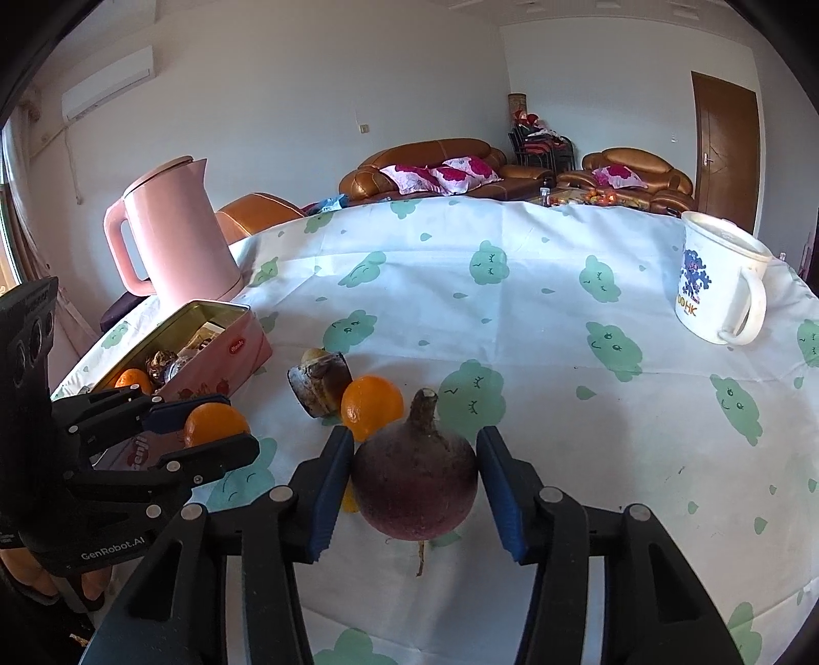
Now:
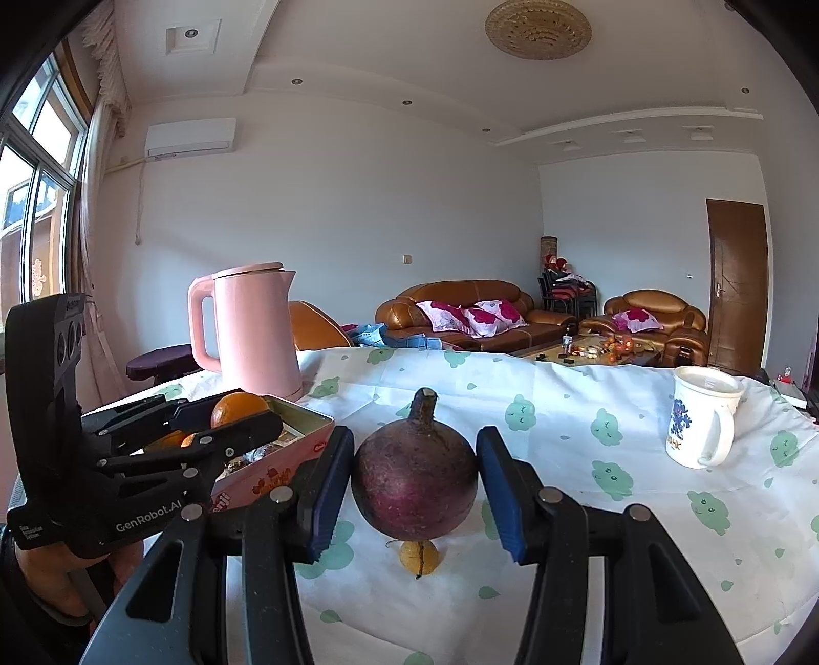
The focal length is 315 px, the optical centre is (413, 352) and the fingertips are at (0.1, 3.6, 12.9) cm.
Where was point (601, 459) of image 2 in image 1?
[597, 320]
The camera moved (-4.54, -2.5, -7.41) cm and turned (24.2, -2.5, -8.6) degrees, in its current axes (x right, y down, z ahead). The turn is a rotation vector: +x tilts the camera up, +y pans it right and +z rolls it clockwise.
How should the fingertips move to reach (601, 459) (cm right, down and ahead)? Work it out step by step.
Same point in image 1: (597, 320)
Lens distortion: too large to triangulate
Depth ~ 28.4 cm
Right of the camera ~ 20.5 cm
Down from the camera ~ 11.6 cm
Offset = (right, down, depth) - fingertips = (20.5, 11.6, 28.4) - (0.1, 3.6, 12.9) = (20.4, 8.0, 15.5) cm
If I closed now, would that point be between the fingertips? no
